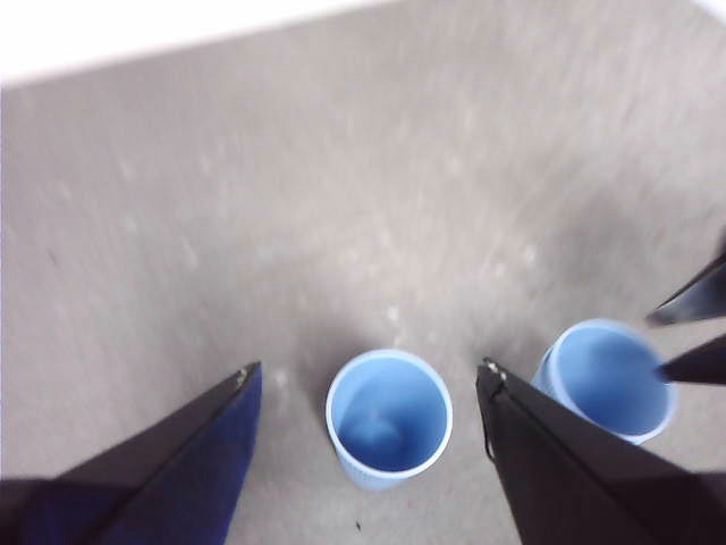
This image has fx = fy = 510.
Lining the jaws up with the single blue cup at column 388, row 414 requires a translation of 1.4 centimeters to the right and 19.1 centimeters down.
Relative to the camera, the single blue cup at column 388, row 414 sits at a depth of 43.1 centimeters.
